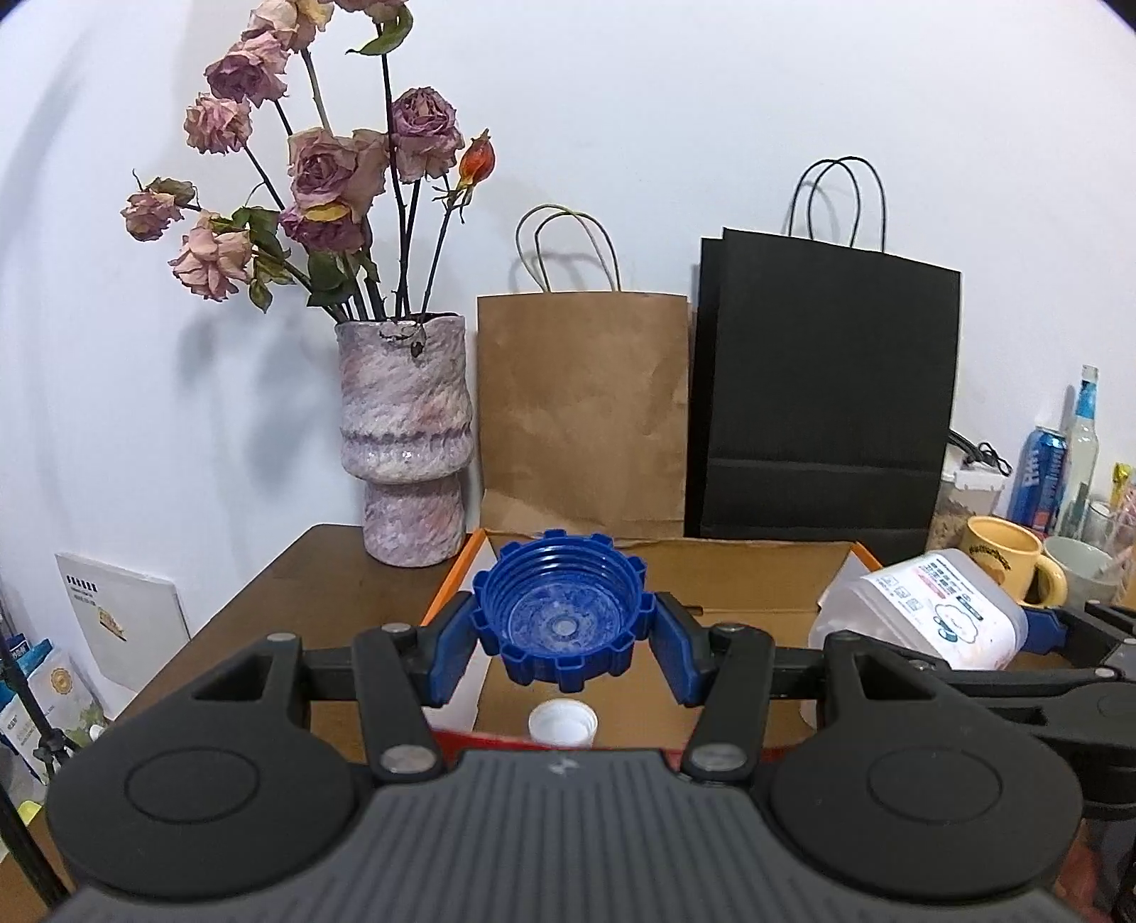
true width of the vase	126 mm.
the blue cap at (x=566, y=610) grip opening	48 mm.
